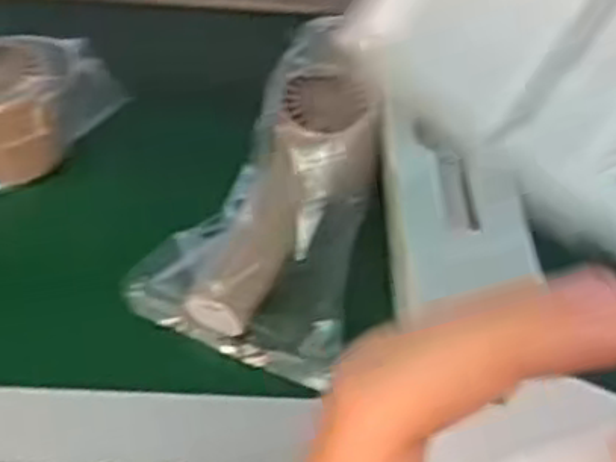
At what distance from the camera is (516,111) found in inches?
11.09

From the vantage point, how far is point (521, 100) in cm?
28.1

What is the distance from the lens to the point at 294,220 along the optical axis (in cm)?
51.4

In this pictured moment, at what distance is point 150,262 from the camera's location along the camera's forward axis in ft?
1.708

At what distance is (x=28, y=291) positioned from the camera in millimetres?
823

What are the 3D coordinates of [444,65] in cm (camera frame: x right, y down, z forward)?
(4.2, -5.1, 31.3)

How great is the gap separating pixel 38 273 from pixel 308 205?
0.381 meters

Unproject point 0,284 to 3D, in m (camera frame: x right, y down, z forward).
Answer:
(-0.247, 0.042, 0.808)

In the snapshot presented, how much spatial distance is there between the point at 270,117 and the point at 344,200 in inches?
2.38

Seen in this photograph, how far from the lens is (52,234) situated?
0.826 m

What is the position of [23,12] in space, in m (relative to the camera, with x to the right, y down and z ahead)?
(-0.230, -0.175, 0.807)

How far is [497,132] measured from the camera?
0.287 metres

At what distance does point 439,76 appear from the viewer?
0.314 meters

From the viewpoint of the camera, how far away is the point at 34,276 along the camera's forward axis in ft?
2.702
